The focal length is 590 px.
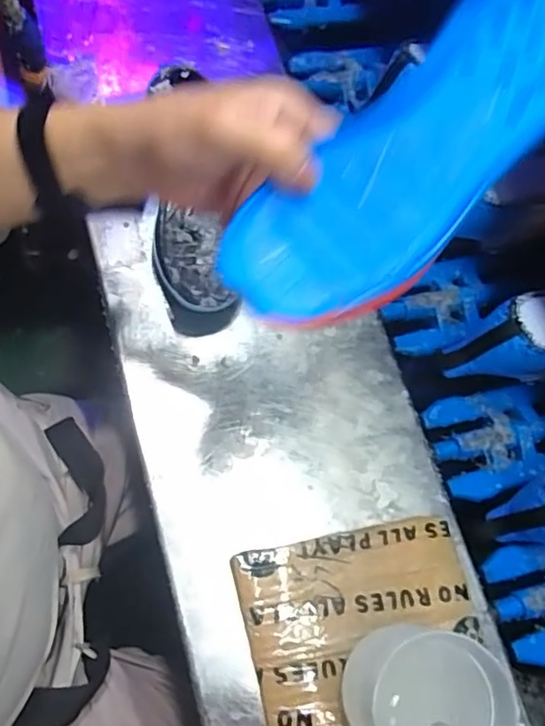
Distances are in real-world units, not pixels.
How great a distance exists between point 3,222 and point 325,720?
420 mm

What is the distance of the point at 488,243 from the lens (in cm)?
65.7

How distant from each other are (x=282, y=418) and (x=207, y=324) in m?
0.105

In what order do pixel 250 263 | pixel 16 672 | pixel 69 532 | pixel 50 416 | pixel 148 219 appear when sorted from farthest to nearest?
pixel 50 416, pixel 148 219, pixel 69 532, pixel 16 672, pixel 250 263

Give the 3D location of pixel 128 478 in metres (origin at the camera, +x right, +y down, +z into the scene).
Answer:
(-0.162, 0.130, 0.634)

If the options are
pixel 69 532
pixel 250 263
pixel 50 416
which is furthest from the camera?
pixel 50 416

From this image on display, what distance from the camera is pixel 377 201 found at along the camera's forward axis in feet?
1.120

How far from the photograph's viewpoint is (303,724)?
1.374ft

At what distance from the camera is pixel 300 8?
0.765 m

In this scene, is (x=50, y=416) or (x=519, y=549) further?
(x=50, y=416)

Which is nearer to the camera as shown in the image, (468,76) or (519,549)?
(468,76)

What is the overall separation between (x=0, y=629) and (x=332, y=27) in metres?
0.762

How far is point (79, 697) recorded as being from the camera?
18.87 inches

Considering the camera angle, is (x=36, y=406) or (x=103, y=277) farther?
(x=36, y=406)

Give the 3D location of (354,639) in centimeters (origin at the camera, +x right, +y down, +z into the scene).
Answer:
(5.9, 21.0, 44.6)

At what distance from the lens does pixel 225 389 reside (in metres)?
0.515

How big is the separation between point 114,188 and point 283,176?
0.364ft

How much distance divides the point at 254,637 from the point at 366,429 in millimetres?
196

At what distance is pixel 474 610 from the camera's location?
47.9 cm

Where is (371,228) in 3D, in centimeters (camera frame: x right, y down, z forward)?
(5.1, -7.2, 34.0)

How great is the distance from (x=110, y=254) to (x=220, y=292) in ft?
0.365

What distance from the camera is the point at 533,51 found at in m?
0.349

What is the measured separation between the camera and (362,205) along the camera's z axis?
1.122 feet
